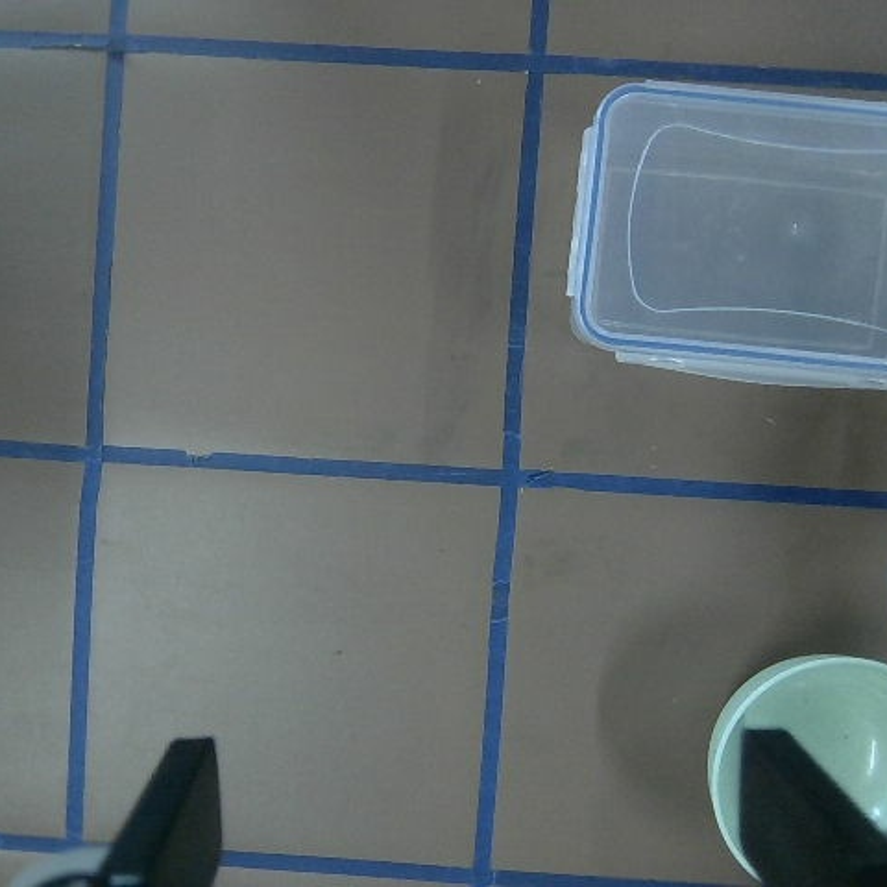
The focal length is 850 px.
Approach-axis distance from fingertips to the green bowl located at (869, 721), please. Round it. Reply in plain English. In the pointing direction, the distance still to close between the jaws and the green bowl located at (869, 721) is 32 centimetres.
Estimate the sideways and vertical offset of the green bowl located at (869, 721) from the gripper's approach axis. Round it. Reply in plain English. The sideways and vertical offset from the gripper's axis to the green bowl located at (869, 721) is 25 centimetres right and 13 centimetres down.
